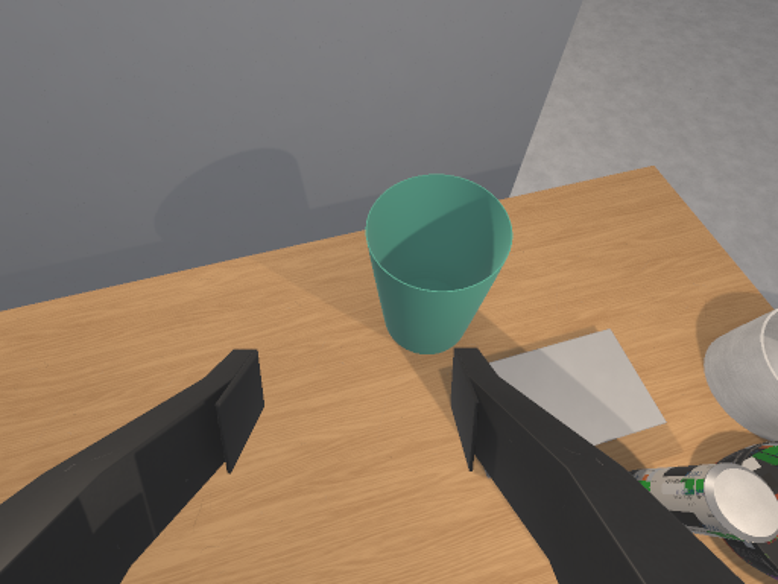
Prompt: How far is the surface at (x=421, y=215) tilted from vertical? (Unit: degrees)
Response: 3

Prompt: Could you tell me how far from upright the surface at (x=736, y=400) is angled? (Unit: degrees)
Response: 1

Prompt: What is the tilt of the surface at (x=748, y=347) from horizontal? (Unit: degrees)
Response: 89

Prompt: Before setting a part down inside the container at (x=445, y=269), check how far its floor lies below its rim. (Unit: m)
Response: 0.19

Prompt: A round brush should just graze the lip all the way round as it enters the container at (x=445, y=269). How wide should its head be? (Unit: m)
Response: 0.13

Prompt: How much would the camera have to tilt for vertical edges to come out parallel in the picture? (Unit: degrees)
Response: 62

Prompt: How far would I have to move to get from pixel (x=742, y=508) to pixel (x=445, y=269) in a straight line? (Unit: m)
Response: 0.35

